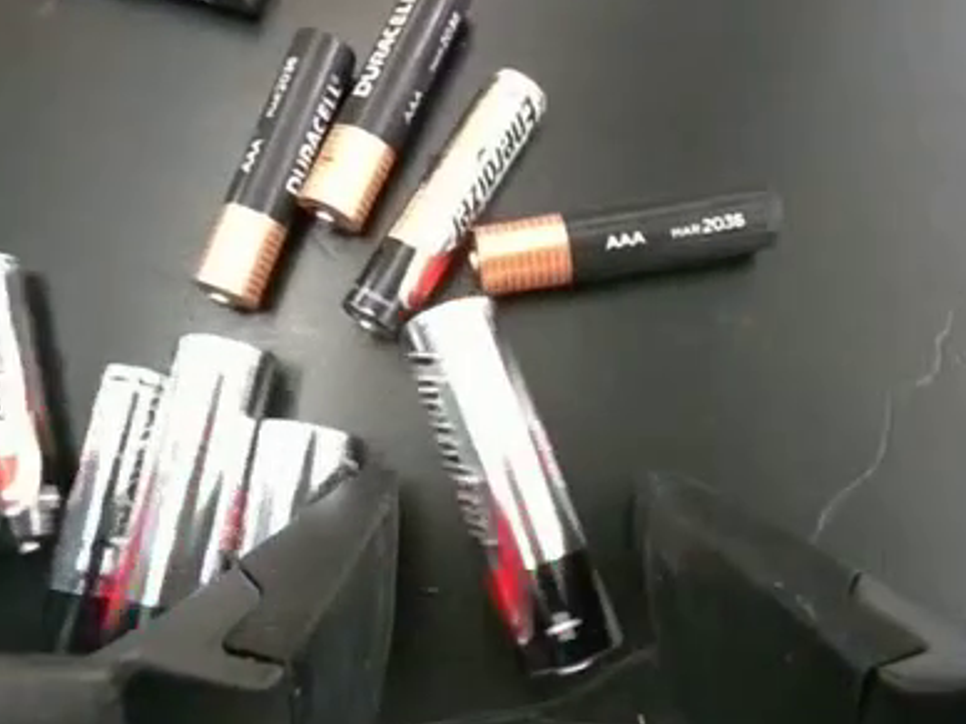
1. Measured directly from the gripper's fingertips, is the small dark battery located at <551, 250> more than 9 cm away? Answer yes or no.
no
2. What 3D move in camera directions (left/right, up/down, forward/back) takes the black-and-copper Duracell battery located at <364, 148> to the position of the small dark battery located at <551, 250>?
right 2.7 cm; down 1.6 cm; back 0.4 cm
